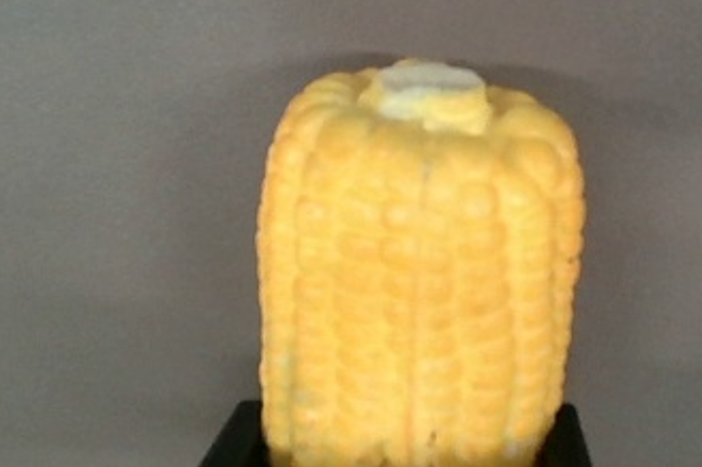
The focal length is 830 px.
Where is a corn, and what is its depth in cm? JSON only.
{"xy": [420, 228], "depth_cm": 11.2}
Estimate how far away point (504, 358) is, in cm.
12.0
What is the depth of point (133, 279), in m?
0.166
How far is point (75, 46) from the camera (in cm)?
15.2
